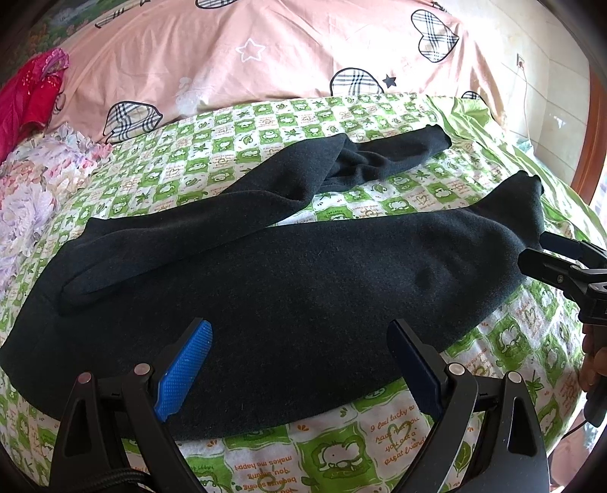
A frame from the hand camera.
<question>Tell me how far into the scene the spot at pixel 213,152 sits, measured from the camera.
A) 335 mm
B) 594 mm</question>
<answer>A</answer>
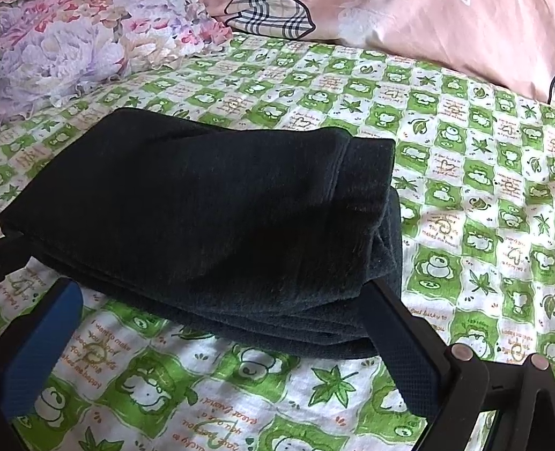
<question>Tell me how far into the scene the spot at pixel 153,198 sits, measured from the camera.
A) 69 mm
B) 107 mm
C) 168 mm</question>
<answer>C</answer>
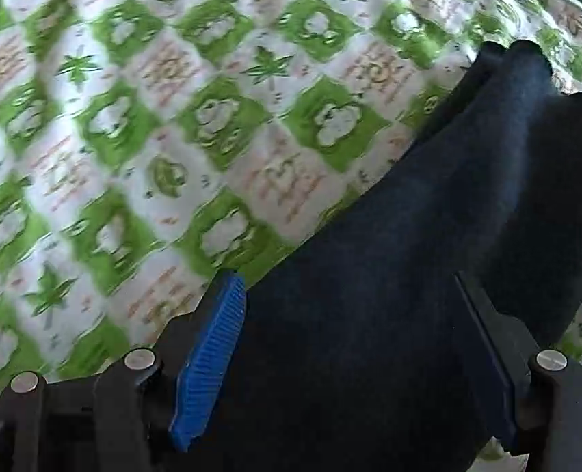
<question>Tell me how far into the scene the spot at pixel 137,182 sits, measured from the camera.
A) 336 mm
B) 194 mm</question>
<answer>B</answer>
